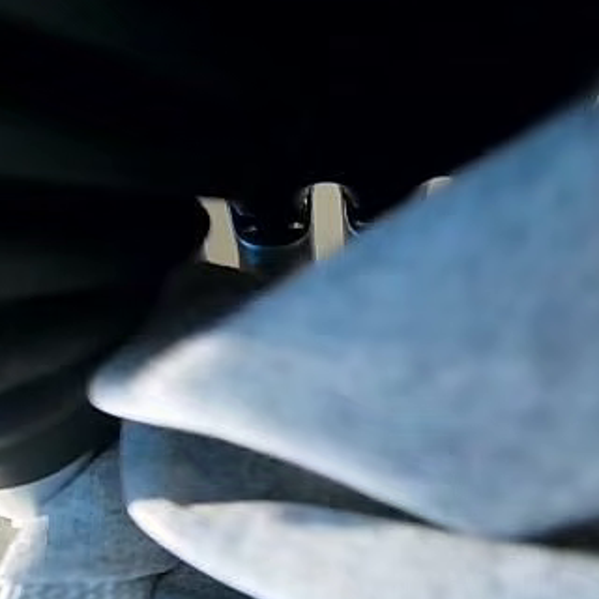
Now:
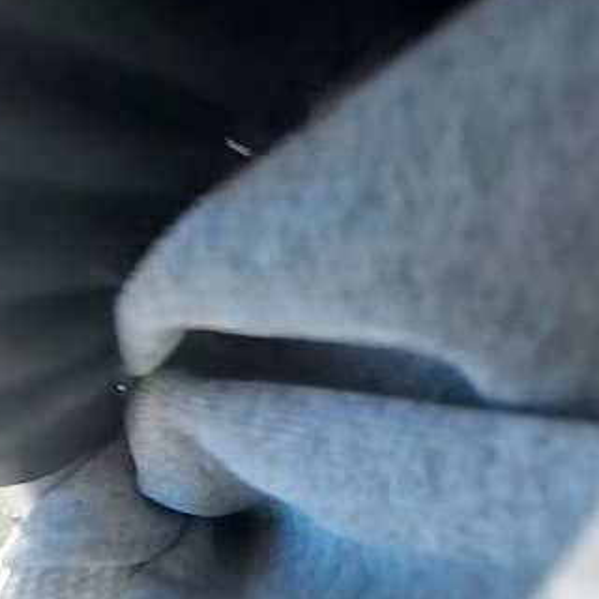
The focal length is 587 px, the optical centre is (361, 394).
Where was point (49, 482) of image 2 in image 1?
on the gripper
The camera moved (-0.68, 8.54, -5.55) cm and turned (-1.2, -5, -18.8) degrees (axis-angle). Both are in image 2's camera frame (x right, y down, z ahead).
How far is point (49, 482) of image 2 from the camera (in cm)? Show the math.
In image 1: it moves with the camera, so can't triangulate
Depth by eye: about 8.8 cm
